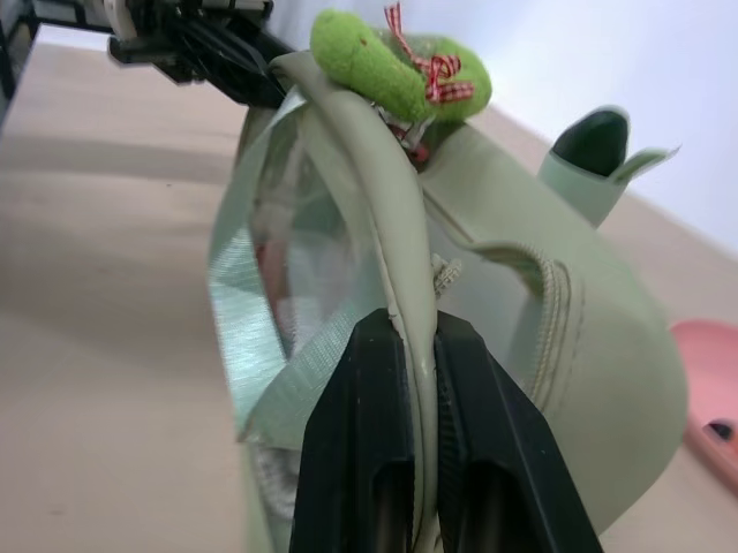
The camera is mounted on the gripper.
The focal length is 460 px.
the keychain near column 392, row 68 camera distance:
14.9 cm
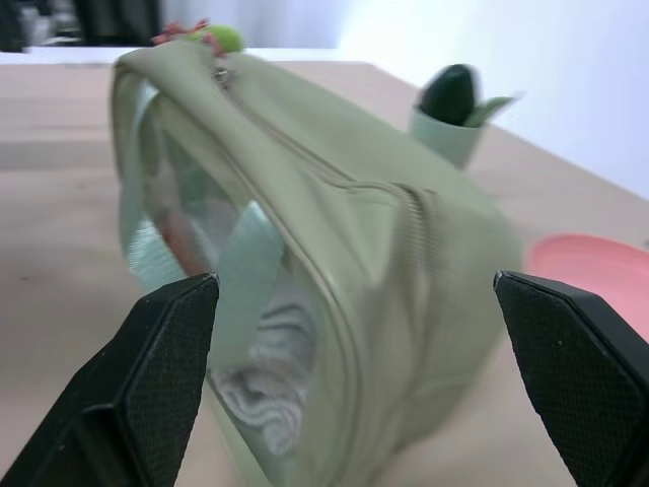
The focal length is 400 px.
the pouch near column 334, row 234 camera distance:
13.4 cm
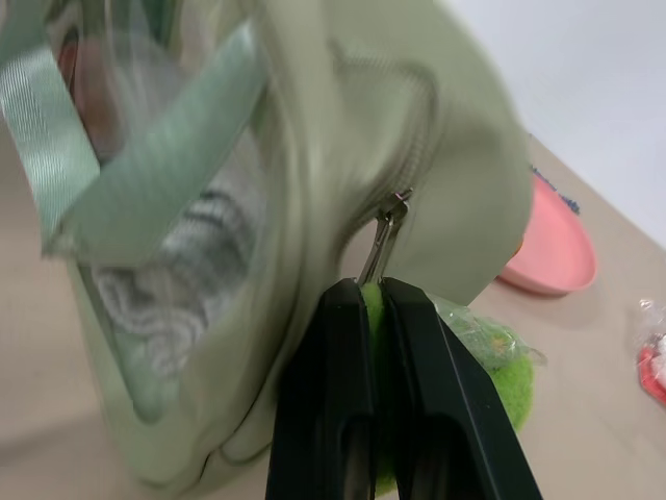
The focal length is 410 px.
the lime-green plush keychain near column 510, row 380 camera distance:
9.4 cm
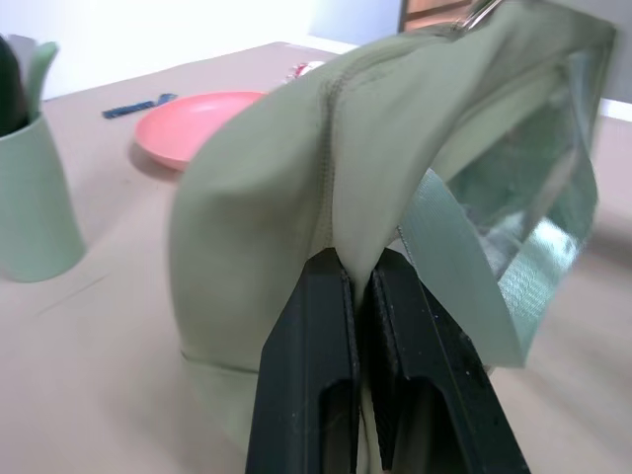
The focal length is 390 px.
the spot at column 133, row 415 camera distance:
19.8 cm
